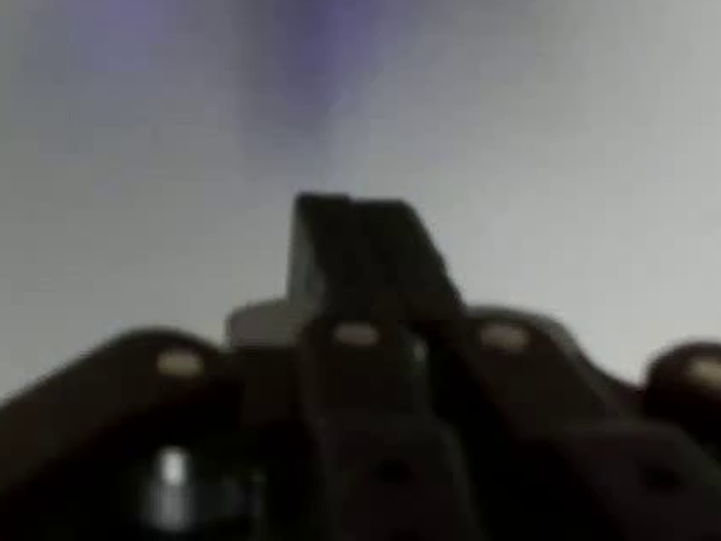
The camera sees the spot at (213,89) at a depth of thirty-five centimetres.
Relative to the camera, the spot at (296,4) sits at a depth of thirty-seven centimetres.
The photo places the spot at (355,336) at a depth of thirteen centimetres.
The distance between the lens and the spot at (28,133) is thirty-three centimetres.
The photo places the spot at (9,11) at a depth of thirty-four centimetres.
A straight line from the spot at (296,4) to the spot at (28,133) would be nine centimetres long.
